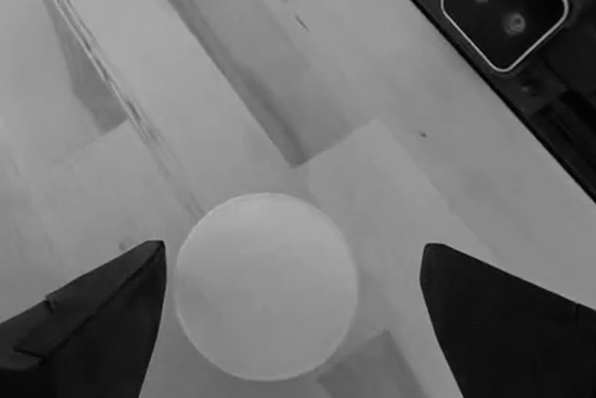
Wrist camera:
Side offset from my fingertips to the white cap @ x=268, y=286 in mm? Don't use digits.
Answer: eight millimetres left
